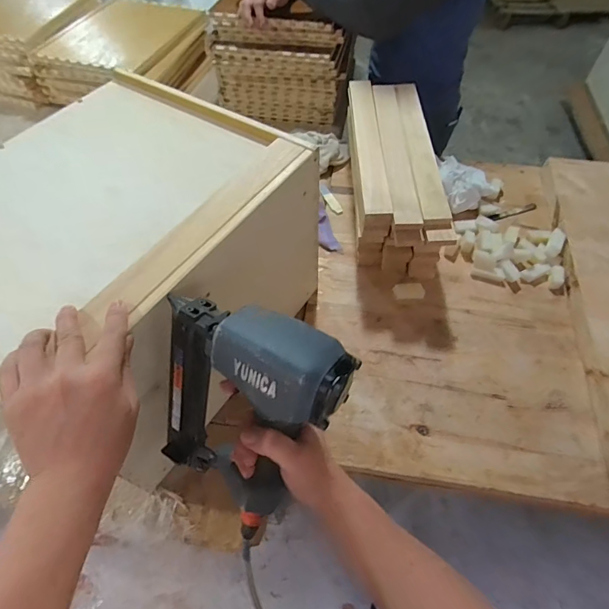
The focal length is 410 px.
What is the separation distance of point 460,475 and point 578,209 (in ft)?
1.809

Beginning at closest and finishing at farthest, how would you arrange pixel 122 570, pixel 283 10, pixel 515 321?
pixel 515 321, pixel 283 10, pixel 122 570

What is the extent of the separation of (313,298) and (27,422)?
0.469m

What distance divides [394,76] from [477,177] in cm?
36.2

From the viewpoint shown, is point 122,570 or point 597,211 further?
point 122,570

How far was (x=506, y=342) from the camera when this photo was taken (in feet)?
2.079

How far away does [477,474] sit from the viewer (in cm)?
53.2

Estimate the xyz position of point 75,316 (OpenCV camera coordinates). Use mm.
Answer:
(-192, 10, 346)

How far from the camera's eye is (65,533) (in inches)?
10.15

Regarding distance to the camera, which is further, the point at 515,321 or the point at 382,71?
the point at 382,71

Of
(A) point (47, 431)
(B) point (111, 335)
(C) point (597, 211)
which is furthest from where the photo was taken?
(C) point (597, 211)

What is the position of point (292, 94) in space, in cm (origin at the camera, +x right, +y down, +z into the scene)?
(-2.7, -46.2, 90.4)

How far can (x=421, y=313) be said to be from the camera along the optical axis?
2.194ft

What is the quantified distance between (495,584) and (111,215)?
1342 millimetres

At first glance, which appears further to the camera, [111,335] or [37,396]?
[111,335]

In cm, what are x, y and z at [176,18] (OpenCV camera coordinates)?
(-33.6, -75.4, 108.6)

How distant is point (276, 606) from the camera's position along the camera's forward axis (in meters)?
1.102

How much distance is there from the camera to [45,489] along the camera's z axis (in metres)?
0.264

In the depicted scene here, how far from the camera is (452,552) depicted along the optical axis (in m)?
1.171

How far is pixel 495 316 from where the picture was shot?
0.670 meters

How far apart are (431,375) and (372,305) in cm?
14.5

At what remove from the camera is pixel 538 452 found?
1.786ft

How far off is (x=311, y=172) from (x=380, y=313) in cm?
27.7
